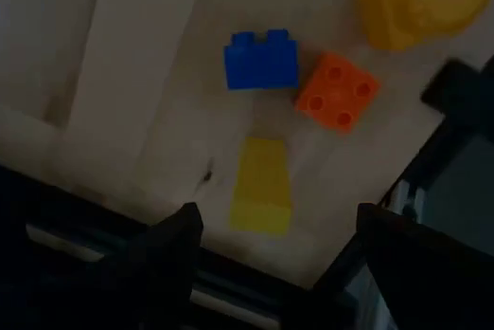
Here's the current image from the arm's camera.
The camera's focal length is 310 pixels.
If the gripper drifted off the orange four-stud brick at (336, 90) and ended up over the blue two-stud brick at (260, 60), which way did it drift, right or left? left
To crop the blue two-stud brick at (260, 60) out of the photo while keeping the small yellow plastic brick at (262, 185), which edge should you trim from: bottom or top? top
If this picture were rotated 90 degrees counterclockwise, which of the small yellow plastic brick at (262, 185) or the blue two-stud brick at (260, 60) would be further left? the blue two-stud brick
